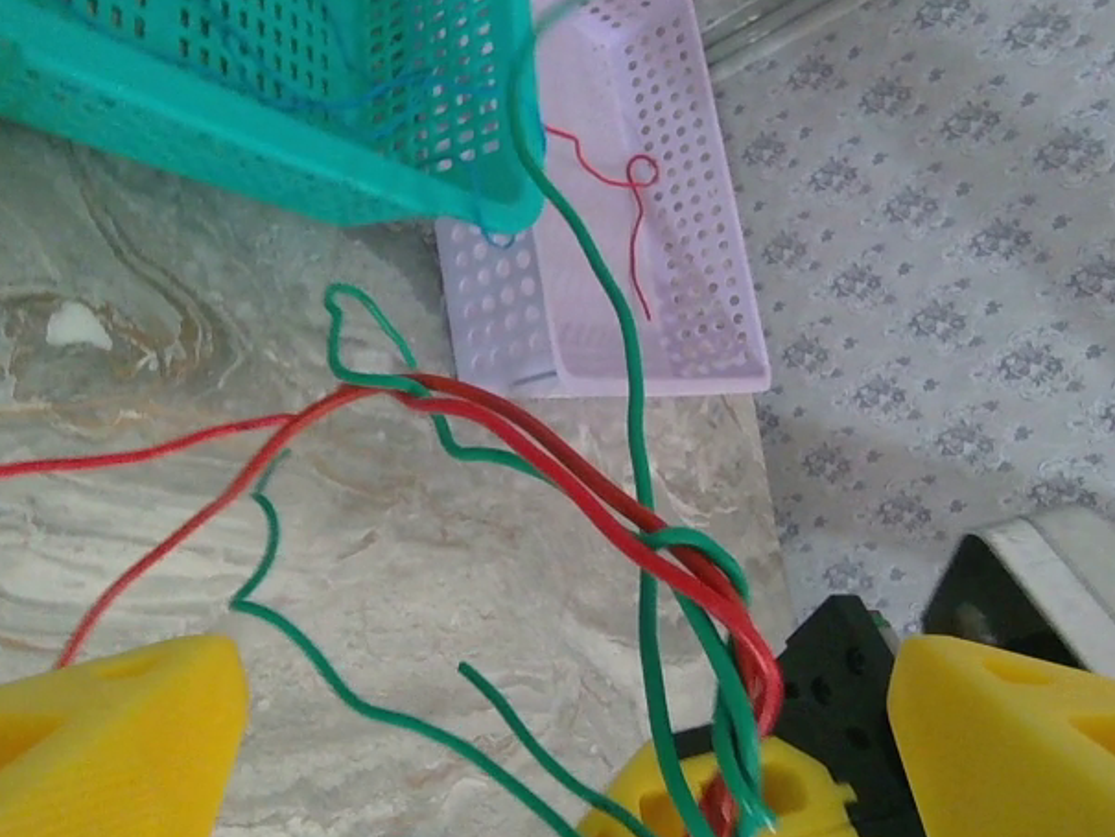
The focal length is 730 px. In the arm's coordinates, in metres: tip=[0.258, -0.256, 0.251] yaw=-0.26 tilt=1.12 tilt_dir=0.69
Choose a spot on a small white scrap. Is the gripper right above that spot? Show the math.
Small white scrap: pixel (74, 325)
Going straight down, the gripper lands at: (17, 681)
Offset right in the image: about -0.013 m, after correcting for the viewing angle (in raw pixels, the point is right of the landing spot)
Offset up in the image: about 0.124 m
Image right, in the arm's axes = (cos(yaw), sin(yaw)) = (cos(-0.26), sin(-0.26)) = (0.966, -0.257)
Image up, in the arm's axes = (-sin(yaw), cos(yaw)) = (0.257, 0.966)
Move = offset right * image right + offset up * image up = -0.013 * (0.966, -0.257) + 0.124 * (0.257, 0.966) = (0.019, 0.123) m
New position = tip + move = (0.258, -0.256) + (0.019, 0.123) = (0.277, -0.133) m
Distance to move = sqrt(0.019^2 + 0.123^2) = 0.124 m
Lined up (within 0.02 m)? 0.124 >= 0.02, so no
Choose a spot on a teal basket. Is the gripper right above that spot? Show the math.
Teal basket: pixel (332, 91)
Going straight down, the gripper lands at: (17, 681)
Offset right in the image: about 0.068 m
Offset up in the image: about 0.291 m
Image right, in the arm's axes = (cos(yaw), sin(yaw)) = (cos(-0.26), sin(-0.26)) = (0.966, -0.257)
Image up, in the arm's axes = (-sin(yaw), cos(yaw)) = (0.257, 0.966)
Move = offset right * image right + offset up * image up = 0.068 * (0.966, -0.257) + 0.291 * (0.257, 0.966) = (0.140, 0.264) m
New position = tip + move = (0.258, -0.256) + (0.140, 0.264) = (0.398, 0.008) m
Distance to move = sqrt(0.140^2 + 0.264^2) = 0.299 m
Lined up (within 0.02 m)? 0.299 >= 0.02, so no
